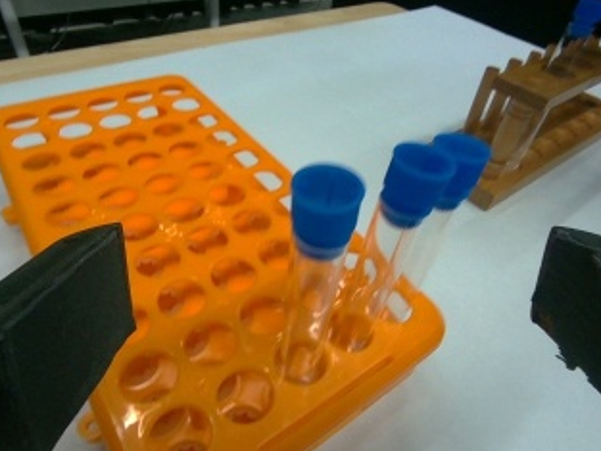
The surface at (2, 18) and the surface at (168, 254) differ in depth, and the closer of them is the surface at (168, 254).
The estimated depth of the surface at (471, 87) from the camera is 44.4 cm.
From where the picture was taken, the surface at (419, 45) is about 51.8 cm away.
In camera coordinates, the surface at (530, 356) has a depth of 21.3 cm.
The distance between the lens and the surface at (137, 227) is 18.4 cm.
